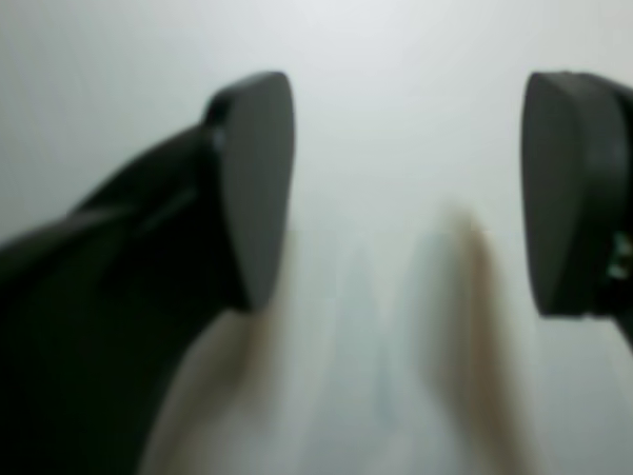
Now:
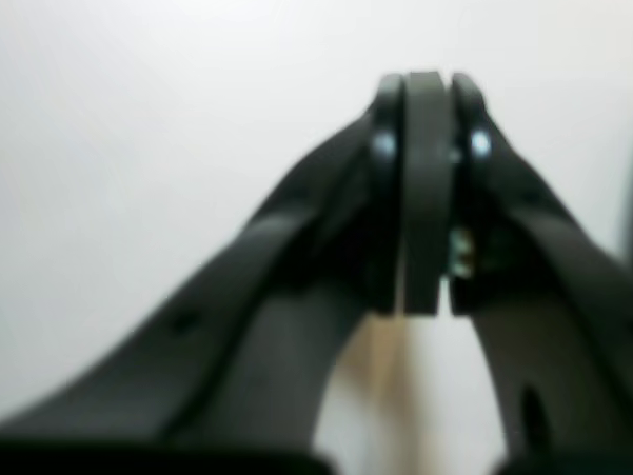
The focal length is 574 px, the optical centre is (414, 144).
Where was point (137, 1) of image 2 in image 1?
[417, 4]
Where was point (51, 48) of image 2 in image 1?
[354, 41]
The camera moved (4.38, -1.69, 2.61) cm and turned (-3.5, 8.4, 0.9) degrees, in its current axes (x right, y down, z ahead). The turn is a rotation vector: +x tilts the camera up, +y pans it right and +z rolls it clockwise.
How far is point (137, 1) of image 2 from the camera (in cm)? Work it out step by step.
Match in image 1: (417, 4)
Lens distortion: small
Corrected for the turn = (417, 4) rotated by (3.5, -8.4, -0.9) degrees = (329, -35)
Parallax in x = 329 − 137 = 192 px
Pixels from centre = 329 − 414 = -85 px
Depth = (focal length × move right − pixels from centre × move ahead) / parallax = (574 × 4.38 − (-85) × 2.61) / 192 = (2514.12 − (-221.85)) / 192 = 2735.97 / 192 = 14.2 cm
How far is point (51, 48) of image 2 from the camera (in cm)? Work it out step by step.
Match in image 1: (354, 41)
Lens distortion: small
Corrected for the turn = (354, 41) rotated by (3.5, -8.4, -0.9) degrees = (264, 3)
Parallax in x = 264 − 51 = 213 px
Pixels from centre = 264 − 414 = -150 px
Depth = (focal length × move right − pixels from centre × move ahead) / parallax = (574 × 4.38 − (-150) × 2.61) / 213 = (2514.12 − (-391.5)) / 213 = 2905.62 / 213 = 13.6 cm
